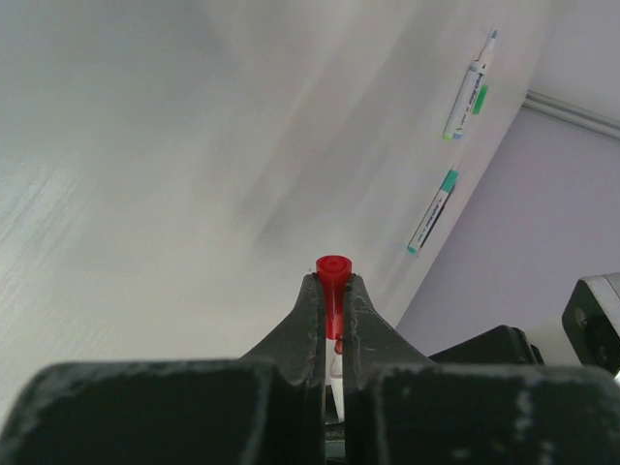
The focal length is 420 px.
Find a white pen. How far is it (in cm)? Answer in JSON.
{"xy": [471, 84], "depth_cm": 41.7}
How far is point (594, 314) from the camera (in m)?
0.181
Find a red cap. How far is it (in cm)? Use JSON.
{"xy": [331, 265], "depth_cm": 13.6}
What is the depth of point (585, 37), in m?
0.665
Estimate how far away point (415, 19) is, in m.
0.260
